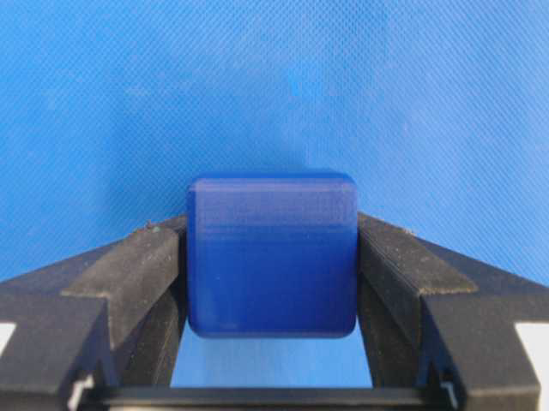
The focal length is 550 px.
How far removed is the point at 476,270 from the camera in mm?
104

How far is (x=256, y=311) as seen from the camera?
5.22 inches

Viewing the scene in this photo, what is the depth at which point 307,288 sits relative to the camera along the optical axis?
5.23 inches

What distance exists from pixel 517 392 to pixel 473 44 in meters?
0.122

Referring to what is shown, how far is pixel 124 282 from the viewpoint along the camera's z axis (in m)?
0.105

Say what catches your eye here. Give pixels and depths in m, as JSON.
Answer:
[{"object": "blue block", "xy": [272, 253], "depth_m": 0.132}]

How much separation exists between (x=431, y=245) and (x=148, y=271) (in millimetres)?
63

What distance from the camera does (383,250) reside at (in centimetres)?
12.1

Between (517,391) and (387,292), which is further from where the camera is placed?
(387,292)

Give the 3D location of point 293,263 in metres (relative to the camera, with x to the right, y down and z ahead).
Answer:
(0.007, 0.015, 0.132)

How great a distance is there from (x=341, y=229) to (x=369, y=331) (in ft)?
0.093

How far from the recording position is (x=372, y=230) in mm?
136

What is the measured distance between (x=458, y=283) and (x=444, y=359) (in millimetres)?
16

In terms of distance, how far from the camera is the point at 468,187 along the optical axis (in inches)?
6.89

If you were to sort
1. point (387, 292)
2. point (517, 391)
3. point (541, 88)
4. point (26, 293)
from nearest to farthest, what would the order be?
point (517, 391) < point (26, 293) < point (387, 292) < point (541, 88)

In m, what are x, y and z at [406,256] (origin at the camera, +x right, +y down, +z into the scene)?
(0.030, 0.011, 0.114)

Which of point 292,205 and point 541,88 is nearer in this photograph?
point 292,205

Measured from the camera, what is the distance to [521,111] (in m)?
0.170
